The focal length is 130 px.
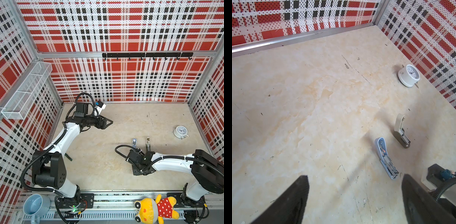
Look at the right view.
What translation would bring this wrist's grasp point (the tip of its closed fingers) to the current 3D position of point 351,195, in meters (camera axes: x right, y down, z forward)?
(0.009, 0.126, 0.192)

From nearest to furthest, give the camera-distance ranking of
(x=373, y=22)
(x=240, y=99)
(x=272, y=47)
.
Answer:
(x=240, y=99) < (x=272, y=47) < (x=373, y=22)

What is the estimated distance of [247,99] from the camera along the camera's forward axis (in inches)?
12.17

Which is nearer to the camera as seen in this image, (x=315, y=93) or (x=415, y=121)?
(x=315, y=93)

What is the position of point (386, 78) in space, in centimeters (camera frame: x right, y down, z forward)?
(18.1, -13.2, 51.1)

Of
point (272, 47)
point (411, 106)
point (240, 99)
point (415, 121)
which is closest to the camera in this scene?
point (240, 99)

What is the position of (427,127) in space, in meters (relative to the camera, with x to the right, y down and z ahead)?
(0.326, 0.057, 0.461)

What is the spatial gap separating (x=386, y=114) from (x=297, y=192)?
385mm

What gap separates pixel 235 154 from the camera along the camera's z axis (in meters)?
0.26

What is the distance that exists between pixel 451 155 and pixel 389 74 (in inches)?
14.83

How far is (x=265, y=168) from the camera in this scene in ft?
0.87

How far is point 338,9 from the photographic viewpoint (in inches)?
20.93

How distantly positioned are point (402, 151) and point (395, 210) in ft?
0.48

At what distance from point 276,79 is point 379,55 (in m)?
0.43

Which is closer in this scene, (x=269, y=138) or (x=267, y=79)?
(x=269, y=138)

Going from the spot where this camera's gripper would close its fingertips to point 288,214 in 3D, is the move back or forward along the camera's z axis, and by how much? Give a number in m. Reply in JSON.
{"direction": "back", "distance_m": 0.019}

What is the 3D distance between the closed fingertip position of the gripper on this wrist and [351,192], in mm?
229

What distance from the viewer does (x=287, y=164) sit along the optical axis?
278 mm

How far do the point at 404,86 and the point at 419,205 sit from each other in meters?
0.54

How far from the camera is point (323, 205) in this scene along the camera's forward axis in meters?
0.26

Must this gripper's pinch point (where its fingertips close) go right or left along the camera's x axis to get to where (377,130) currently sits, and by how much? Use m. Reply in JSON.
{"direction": "right", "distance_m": 0.100}

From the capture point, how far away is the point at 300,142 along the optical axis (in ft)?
0.99

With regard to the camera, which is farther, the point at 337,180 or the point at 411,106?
the point at 411,106

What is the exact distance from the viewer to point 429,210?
0.06m

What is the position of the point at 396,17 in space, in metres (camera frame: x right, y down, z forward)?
(0.287, -0.479, 0.650)

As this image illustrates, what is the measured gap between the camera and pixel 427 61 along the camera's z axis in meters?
0.64

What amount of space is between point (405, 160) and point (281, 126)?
1.154ft
